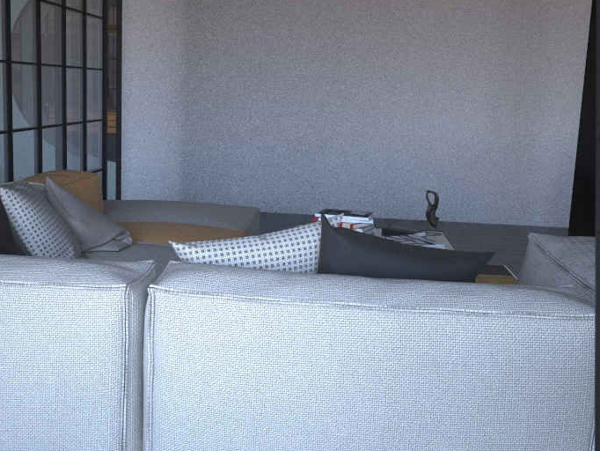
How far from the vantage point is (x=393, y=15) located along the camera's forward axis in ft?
21.8

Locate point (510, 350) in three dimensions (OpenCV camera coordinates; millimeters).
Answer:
(456, 270, 1726)

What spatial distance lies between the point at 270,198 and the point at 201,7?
1.77 m

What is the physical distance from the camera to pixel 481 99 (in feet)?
22.1

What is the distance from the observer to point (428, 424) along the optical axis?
1728 millimetres

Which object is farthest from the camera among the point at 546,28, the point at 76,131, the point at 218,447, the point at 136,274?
the point at 546,28

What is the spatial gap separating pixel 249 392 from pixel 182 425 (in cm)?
18

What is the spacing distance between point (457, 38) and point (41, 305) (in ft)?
18.1

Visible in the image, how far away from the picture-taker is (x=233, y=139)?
6.89 metres

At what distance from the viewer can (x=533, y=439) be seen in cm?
174

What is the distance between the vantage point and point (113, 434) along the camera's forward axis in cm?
182

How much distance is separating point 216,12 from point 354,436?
554 centimetres

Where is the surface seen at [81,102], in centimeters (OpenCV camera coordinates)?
(-152, -85, 535)

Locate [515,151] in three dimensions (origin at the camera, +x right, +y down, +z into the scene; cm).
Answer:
(183, -64, 678)

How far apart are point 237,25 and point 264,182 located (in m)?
1.39

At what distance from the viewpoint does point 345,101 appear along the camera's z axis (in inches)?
267

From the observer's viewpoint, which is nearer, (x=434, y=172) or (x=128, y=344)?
(x=128, y=344)

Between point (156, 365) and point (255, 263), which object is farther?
point (255, 263)

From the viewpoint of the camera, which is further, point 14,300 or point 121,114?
point 121,114

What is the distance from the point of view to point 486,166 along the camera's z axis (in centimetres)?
682

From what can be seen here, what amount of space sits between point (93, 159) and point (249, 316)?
13.9 feet

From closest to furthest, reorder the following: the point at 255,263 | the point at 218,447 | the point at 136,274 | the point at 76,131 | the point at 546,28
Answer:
the point at 218,447
the point at 136,274
the point at 255,263
the point at 76,131
the point at 546,28

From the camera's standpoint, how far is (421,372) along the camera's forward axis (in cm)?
173
